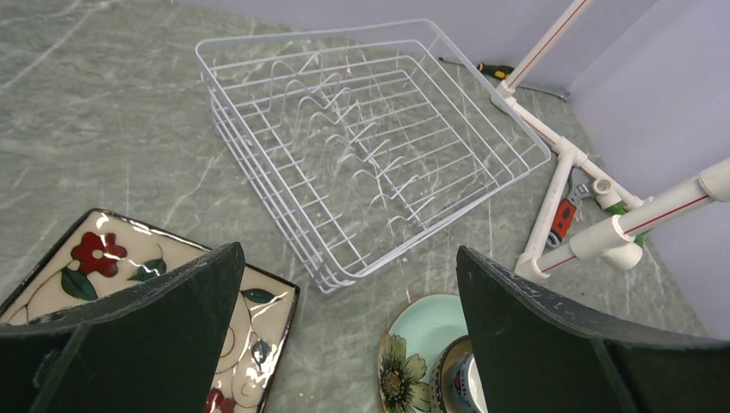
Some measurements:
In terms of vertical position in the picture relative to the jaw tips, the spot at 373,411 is further down.
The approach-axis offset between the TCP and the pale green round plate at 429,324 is 9.5 centimetres.
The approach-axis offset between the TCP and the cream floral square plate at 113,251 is 9.8 centimetres.
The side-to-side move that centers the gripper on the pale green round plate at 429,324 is 8.5 centimetres to the right.
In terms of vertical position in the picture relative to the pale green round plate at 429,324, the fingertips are further up.
